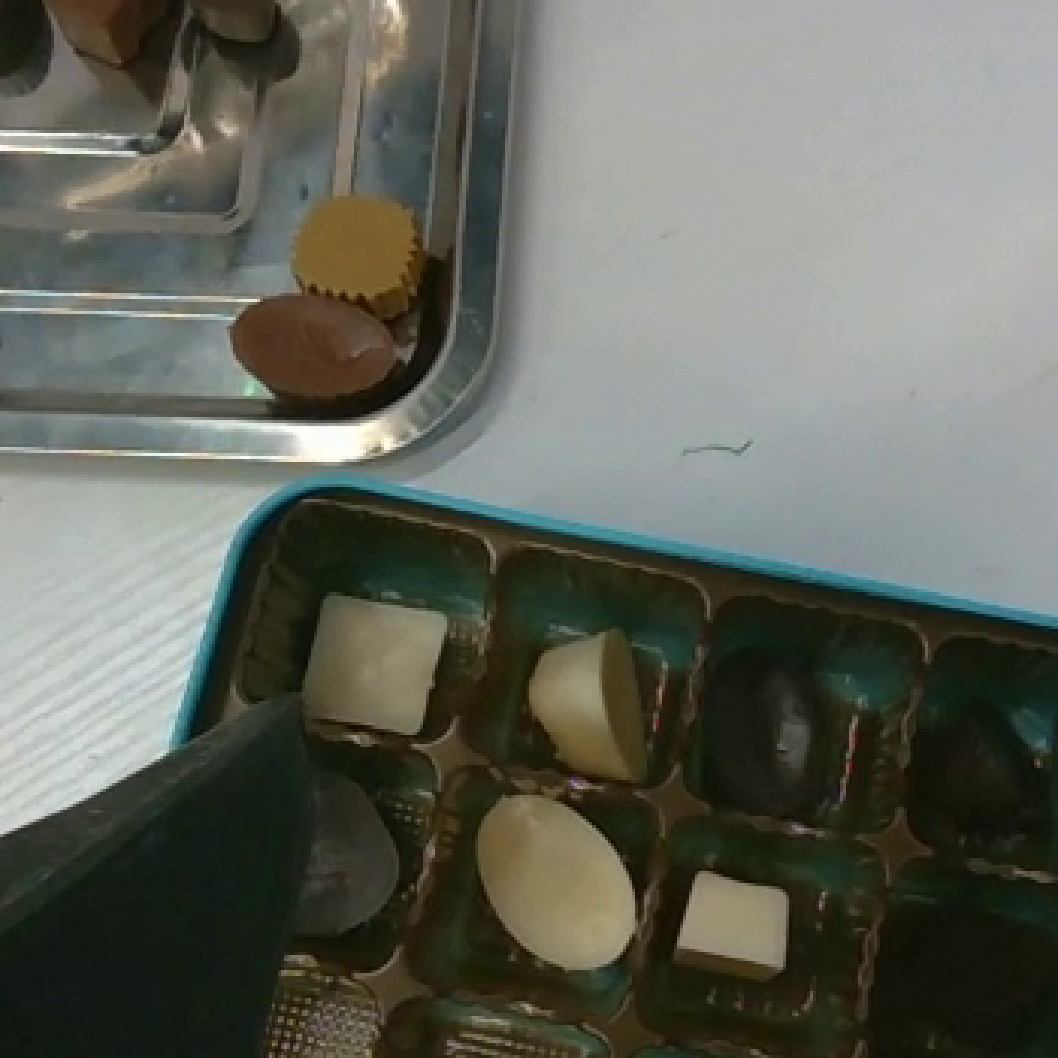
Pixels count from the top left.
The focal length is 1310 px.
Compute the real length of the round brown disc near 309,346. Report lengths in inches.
From one end to the other, the round brown disc near 309,346 is roughly 1.4 in.
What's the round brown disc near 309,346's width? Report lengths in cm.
The span of the round brown disc near 309,346 from edge to edge is 2.4 cm.
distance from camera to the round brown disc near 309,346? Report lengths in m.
The z-distance from the camera to the round brown disc near 309,346 is 0.300 m.
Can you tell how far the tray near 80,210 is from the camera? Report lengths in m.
The distance between the lens and the tray near 80,210 is 0.325 m.
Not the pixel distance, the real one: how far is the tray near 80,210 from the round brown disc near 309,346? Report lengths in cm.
Going straight from the tray near 80,210 to the round brown disc near 309,346 covers 8.0 cm.
